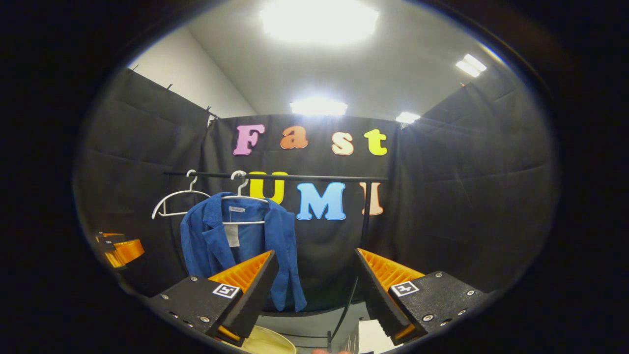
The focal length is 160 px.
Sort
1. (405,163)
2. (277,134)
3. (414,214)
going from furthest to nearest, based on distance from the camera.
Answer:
(277,134), (405,163), (414,214)

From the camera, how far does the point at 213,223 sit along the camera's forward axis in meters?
0.382

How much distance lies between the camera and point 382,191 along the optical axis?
1.152 meters

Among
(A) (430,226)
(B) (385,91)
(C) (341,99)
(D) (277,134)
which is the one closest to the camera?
(A) (430,226)

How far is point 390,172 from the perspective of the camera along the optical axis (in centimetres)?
118.2

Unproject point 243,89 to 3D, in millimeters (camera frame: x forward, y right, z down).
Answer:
(2275, -1354, -1952)

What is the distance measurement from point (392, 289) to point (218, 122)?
1749mm

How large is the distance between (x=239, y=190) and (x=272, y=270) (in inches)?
16.61

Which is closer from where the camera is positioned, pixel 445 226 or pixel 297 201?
pixel 445 226

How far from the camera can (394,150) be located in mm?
1216

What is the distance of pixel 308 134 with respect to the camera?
4.255 ft

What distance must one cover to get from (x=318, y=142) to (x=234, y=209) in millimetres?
986

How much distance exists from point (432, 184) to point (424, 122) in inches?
20.40

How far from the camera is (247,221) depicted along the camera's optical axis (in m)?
0.497

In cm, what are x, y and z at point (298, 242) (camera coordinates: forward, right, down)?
(108.5, -12.7, 51.4)

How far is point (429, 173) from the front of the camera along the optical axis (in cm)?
81.9

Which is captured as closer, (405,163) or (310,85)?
(405,163)

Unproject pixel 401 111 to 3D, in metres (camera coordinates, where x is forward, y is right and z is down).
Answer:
(2.812, 1.900, -1.754)

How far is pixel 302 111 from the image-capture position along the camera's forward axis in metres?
3.045

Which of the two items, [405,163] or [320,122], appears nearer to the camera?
[405,163]

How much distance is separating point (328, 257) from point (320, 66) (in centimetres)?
268.6

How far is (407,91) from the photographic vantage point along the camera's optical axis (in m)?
2.041

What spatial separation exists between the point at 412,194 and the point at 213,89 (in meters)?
2.682
